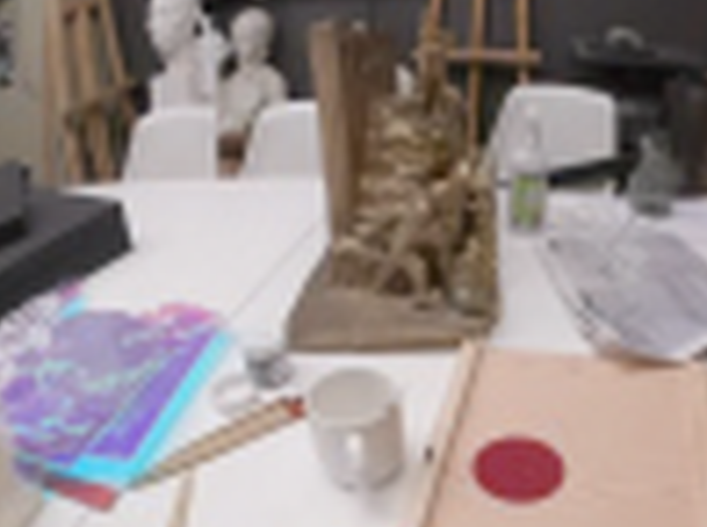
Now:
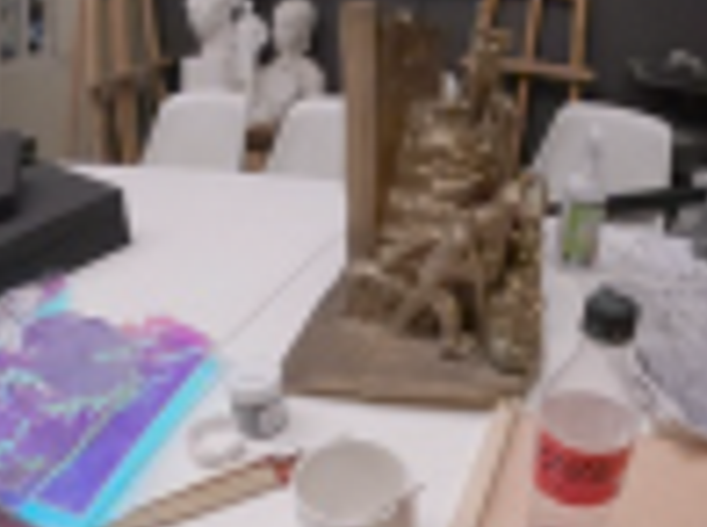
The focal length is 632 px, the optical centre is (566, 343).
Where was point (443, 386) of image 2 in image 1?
[418, 330]
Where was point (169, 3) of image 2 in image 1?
[131, 27]
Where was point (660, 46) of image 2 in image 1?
[600, 25]
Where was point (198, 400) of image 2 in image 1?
[216, 363]
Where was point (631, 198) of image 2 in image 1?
[580, 168]
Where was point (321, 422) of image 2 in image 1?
[321, 366]
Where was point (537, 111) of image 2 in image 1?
[488, 95]
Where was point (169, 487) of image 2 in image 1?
[201, 431]
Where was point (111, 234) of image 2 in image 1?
[114, 243]
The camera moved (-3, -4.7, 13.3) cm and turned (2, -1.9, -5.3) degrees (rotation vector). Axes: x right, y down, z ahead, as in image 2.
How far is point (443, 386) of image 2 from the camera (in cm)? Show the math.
In image 1: (418, 330)
Lens distortion: small
Without the rotation = (418, 330) rotated by (-2, 1.9, 5.3) degrees = (441, 339)
Shift in y = 339 - 386 = -47 px
Pixels from centre = 339 - 343 = -4 px
Depth = (focal length * move down - pixels from centre * move ahead) / shift = (632 * (-4.7) - (-4) * 13.3) / (-47) = (-2970.4 - (-53.2)) / (-47) = -2917.2 / (-47) = 62.1 cm
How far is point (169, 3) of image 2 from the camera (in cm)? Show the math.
In image 1: (131, 27)
Lens distortion: too large to triangulate
Depth by eye ~ 221.9 cm
